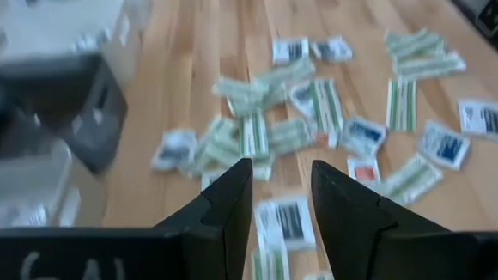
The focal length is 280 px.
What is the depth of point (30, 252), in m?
0.034
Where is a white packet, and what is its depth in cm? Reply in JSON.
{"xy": [486, 116], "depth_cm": 33.3}
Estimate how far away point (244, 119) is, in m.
0.358
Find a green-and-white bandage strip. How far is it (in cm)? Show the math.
Pixel: (400, 106)
Endpoints: (387, 106), (416, 106)
Size in pixels = 416 - 387 = 29 px
Real size ≈ 3.5 cm
Distance from the camera = focal length × real size / size in pixels = 280 × 3.5 / 29 = 33.8 cm
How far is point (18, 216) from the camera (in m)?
0.306
